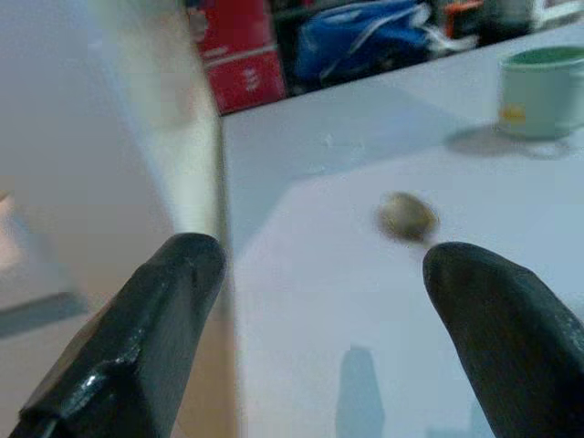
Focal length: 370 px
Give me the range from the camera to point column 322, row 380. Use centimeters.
~22.4 centimeters

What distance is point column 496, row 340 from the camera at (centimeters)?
~7.2 centimeters

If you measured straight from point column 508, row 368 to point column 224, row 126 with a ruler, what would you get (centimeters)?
~68.3 centimeters

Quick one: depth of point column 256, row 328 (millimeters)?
~270 millimeters

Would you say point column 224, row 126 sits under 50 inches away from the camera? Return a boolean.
true

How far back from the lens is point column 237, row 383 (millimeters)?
~234 millimeters

